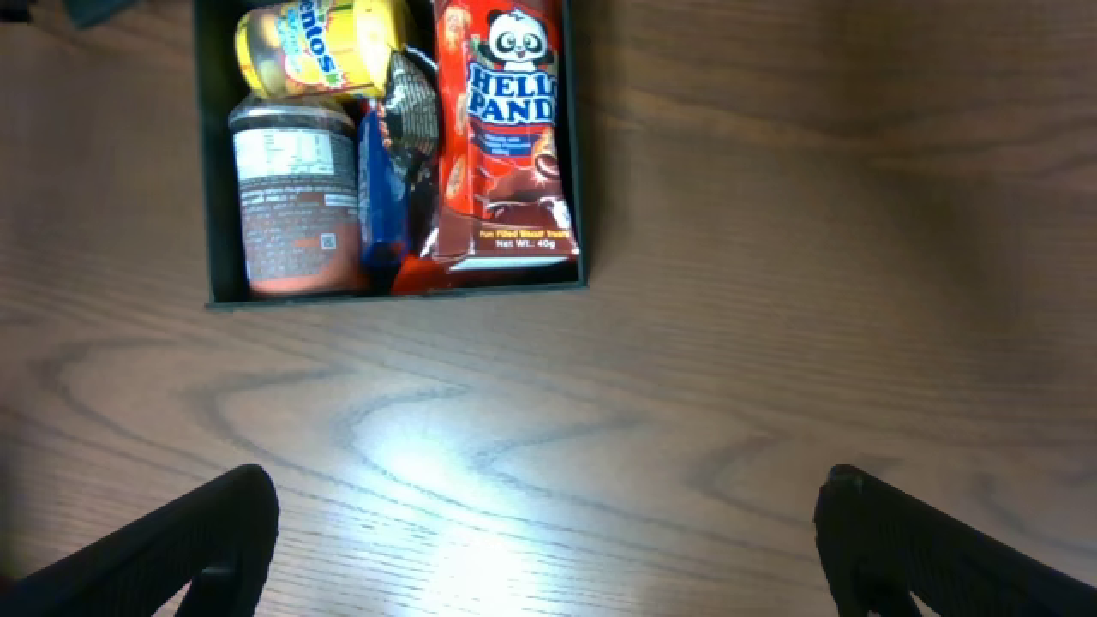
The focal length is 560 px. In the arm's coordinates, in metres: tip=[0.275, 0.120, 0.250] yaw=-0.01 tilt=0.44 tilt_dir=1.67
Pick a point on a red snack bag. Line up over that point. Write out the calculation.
Red snack bag: at (504, 215)
Where the gripper would land: (565, 365)
Gap right in the image: about -0.028 m
Gap up in the image: about 0.079 m
Image right, in the arm's axes = (cos(yaw), sin(yaw)) = (cos(-0.01), sin(-0.01)) = (1.000, -0.010)
Image up, in the arm's axes = (-sin(yaw), cos(yaw)) = (0.010, 1.000)
Move = gap right * image right + gap up * image up = -0.028 * (1.000, -0.010) + 0.079 * (0.010, 1.000) = (-0.027, 0.079) m
Target = tip + move = (0.275, 0.120) + (-0.027, 0.079) = (0.248, 0.199) m
Length of the move = sqrt((-0.027)^2 + 0.079^2) = 0.083 m
Lined up already (within 0.02 m)? 0.083 >= 0.02, so no
